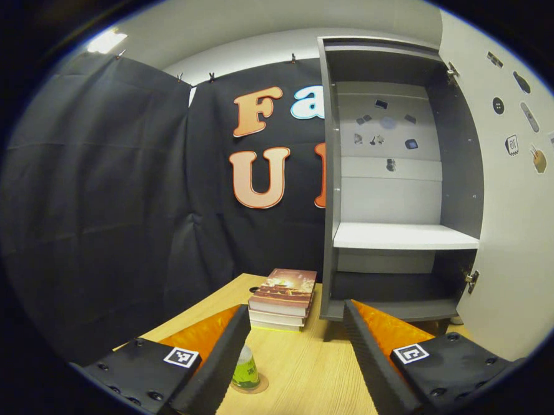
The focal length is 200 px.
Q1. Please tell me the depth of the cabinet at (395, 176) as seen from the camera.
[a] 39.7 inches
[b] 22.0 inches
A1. b

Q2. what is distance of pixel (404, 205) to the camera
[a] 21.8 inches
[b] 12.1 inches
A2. a

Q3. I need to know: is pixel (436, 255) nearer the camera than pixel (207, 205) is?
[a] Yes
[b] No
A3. a

